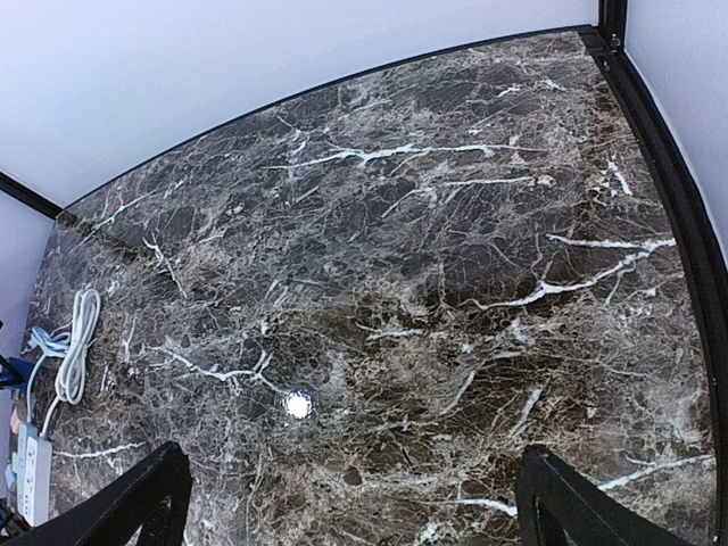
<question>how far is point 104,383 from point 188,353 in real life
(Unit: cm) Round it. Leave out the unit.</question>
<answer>18</answer>
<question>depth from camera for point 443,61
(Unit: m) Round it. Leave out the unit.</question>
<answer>0.42</answer>
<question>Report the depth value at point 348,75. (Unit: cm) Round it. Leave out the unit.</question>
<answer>48</answer>
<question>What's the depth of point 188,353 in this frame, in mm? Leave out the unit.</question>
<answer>413</answer>
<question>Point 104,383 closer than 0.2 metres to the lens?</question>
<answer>Nope</answer>
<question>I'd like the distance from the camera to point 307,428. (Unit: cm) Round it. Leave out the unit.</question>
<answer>32</answer>
